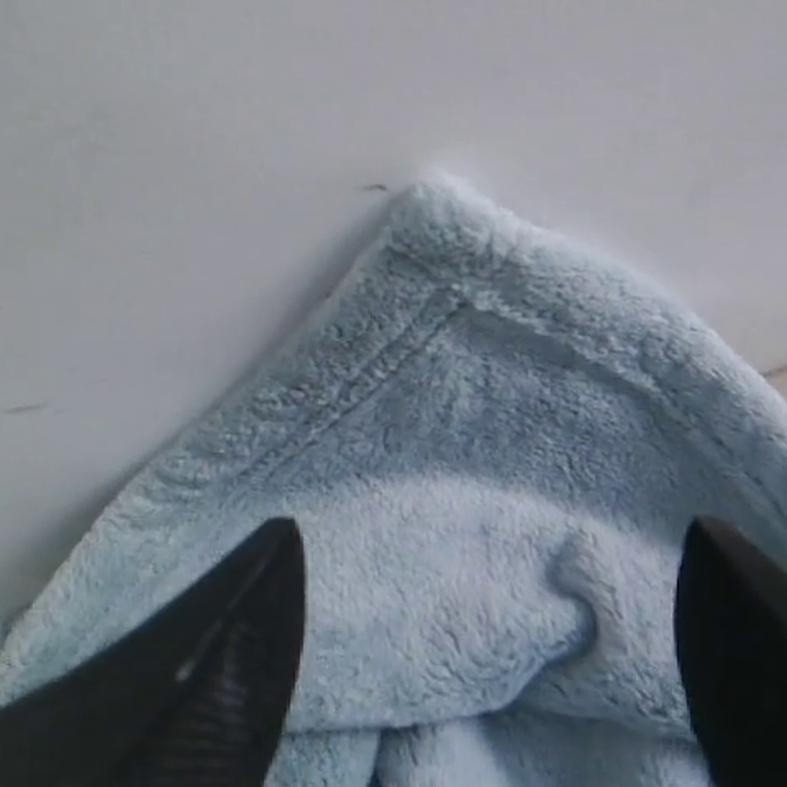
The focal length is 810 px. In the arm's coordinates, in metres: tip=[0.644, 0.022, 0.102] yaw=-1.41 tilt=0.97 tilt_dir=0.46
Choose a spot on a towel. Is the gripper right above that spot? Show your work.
Towel: pixel (494, 433)
Where the gripper would land: (630, 678)
Error right in the picture ≈ -0.027 m
Error up in the picture ≈ 0.059 m
Picture right, in the arm's axes = (cos(yaw), sin(yaw)) = (cos(-1.41), sin(-1.41)) = (0.160, -0.987)
Picture up, in the arm's axes = (-sin(yaw), cos(yaw)) = (0.987, 0.160)
Move = error right × picture right + error up × picture up = -0.027 × (0.160, -0.987) + 0.059 × (0.987, 0.160) = (0.054, 0.036) m
Target = tip + move = (0.644, 0.022) + (0.054, 0.036) = (0.698, 0.058) m
Length of the move = √(0.054² + 0.036²) = 0.065 m
Lined up (within 0.02 m)? 0.065 ≥ 0.02, so no
